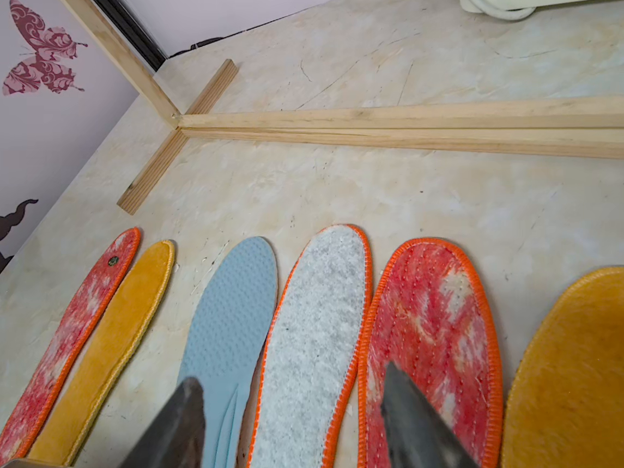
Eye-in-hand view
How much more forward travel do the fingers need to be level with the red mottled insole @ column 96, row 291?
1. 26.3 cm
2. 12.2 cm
1
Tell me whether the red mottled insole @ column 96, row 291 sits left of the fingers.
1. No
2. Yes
2
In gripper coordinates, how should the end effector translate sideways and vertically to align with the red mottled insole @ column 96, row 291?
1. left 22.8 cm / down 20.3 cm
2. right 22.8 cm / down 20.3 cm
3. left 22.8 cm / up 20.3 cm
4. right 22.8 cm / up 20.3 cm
1
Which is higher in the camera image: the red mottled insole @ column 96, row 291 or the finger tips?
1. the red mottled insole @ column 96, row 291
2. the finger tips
1
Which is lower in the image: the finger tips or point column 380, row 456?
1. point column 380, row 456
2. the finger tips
1
